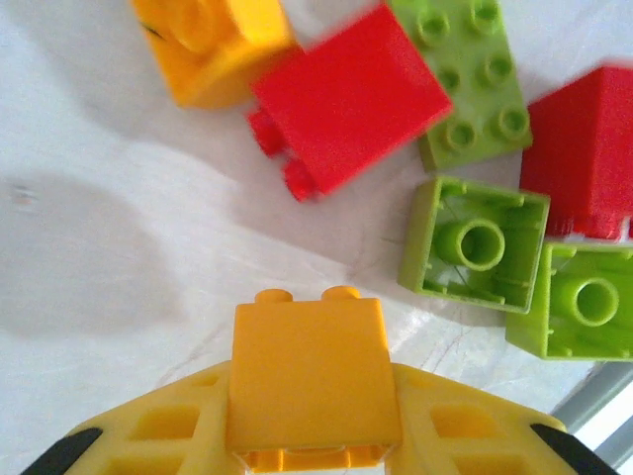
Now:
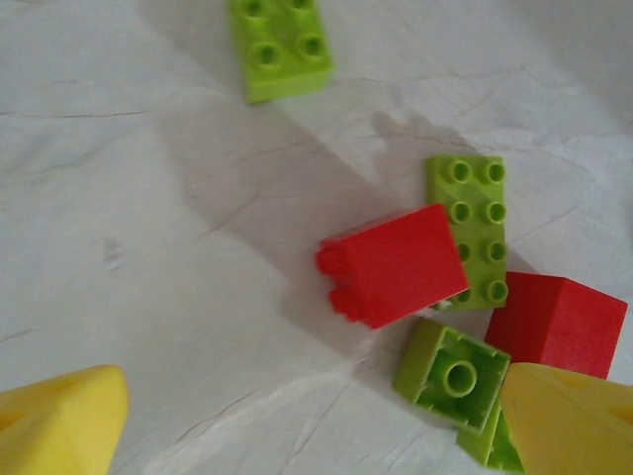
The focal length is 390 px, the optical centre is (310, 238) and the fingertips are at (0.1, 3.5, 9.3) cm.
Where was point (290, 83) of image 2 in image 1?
out of view
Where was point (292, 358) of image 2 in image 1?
[264, 274]
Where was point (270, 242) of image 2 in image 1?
[203, 141]
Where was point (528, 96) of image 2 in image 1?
out of view
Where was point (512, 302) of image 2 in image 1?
[540, 134]
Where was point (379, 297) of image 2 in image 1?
[325, 148]
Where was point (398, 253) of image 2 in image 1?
[336, 82]
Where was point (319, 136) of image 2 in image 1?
out of view
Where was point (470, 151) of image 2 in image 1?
out of view
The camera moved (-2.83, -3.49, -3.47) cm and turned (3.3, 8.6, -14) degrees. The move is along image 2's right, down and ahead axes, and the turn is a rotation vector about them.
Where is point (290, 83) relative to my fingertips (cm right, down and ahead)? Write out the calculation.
Same point in image 1: out of view, so can't triangulate
Depth by eye: about 13.6 cm
Right of the camera = (x - centre x) * depth / focal length = (290 - 310) * 13.6 / 390 = -0.7 cm
Down from the camera = (y - centre y) * depth / focal length = (83 - 238) * 13.6 / 390 = -5.4 cm
Offset = (right, down, depth) - fingertips = (-0.7, -5.4, 13.6) - (0.1, 3.5, 9.3) = (-0.8, -8.9, 4.3) cm
Between the fingers? no
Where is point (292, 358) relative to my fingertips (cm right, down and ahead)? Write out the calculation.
Same point in image 1: (264, 274)
Lens distortion: small
With the camera's turn undone = (264, 274) rotated by (-3.3, -8.6, 14) degrees = (193, 278)
Parallax in x = 193 - 292 = -99 px
Pixels from centre = 193 - 310 = -117 px
Depth = (focal length * move right - pixels from centre * move ahead) / parallax = (390 * (-2.83) - (-117) * (-3.47)) / (-99) = (-1103.7 - 405.99) / (-99) = -1509.69 / (-99) = 15.2 cm
Right of the camera = (x - centre x) * depth / focal length = (292 - 310) * 15.2 / 390 = -0.7 cm
Down from the camera = (y - centre y) * depth / focal length = (358 - 238) * 15.2 / 390 = 4.7 cm
Offset = (right, down, depth) - fingertips = (-0.7, 4.7, 15.2) - (0.1, 3.5, 9.3) = (-0.8, 1.2, 5.9) cm
Between the fingers? no
